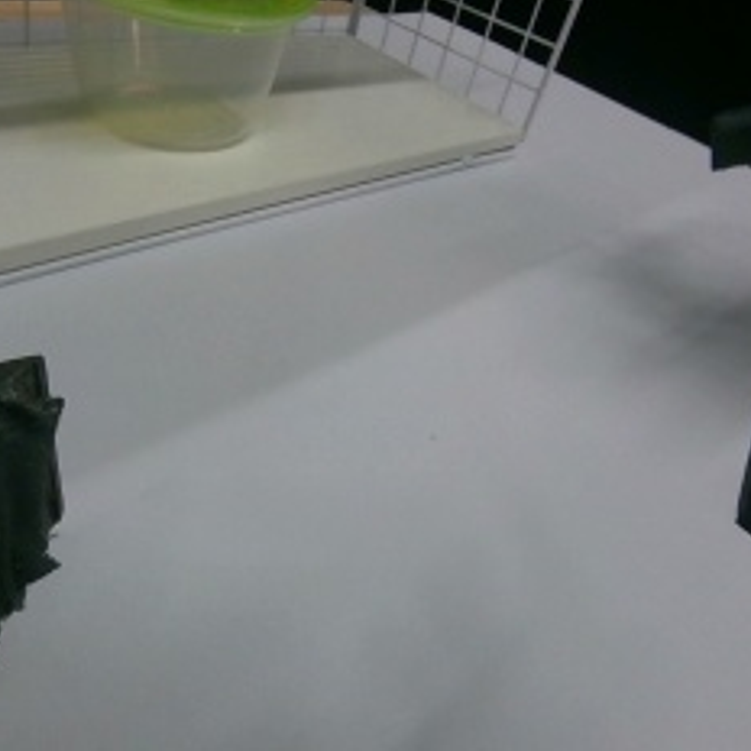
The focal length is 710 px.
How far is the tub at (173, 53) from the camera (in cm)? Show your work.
Real span ≈ 8.2 cm
Edges: (76, 63), (280, 63)
Apparent span = 280 − 76 = 204 px
Distance from the camera = focal length × real span / apparent span = 710 × 8.2 / 204 = 28.5 cm
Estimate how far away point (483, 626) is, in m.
0.177
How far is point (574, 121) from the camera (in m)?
0.509
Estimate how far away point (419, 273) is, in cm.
29.9
